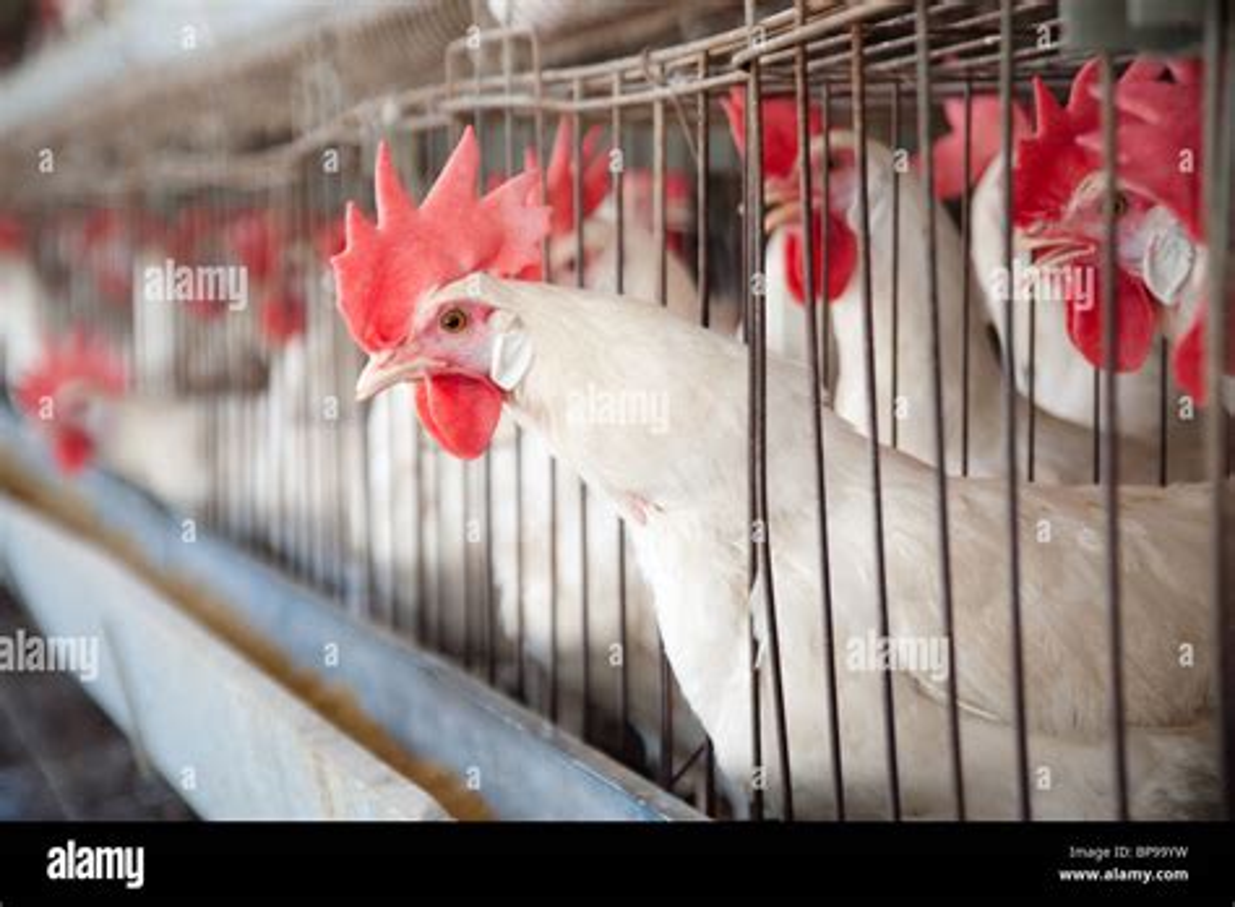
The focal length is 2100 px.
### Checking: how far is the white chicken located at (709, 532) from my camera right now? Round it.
28 inches

